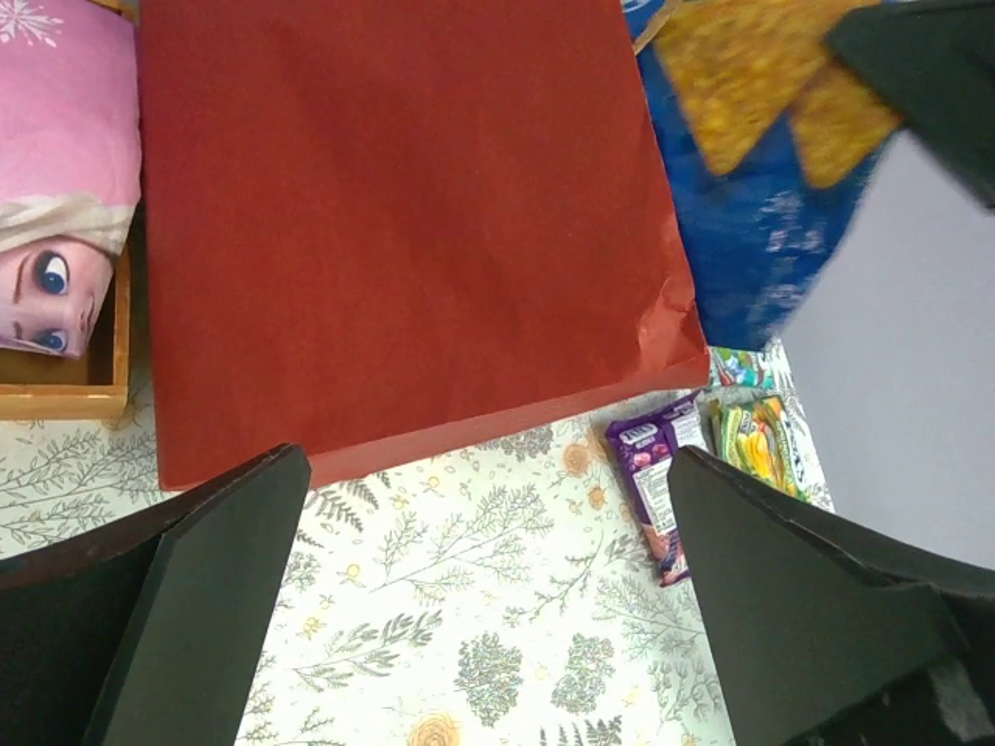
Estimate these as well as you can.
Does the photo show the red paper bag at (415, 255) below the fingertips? No.
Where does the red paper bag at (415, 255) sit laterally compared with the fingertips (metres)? Left: 0.031 meters.
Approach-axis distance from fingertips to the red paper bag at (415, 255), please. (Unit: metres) 0.117 meters.
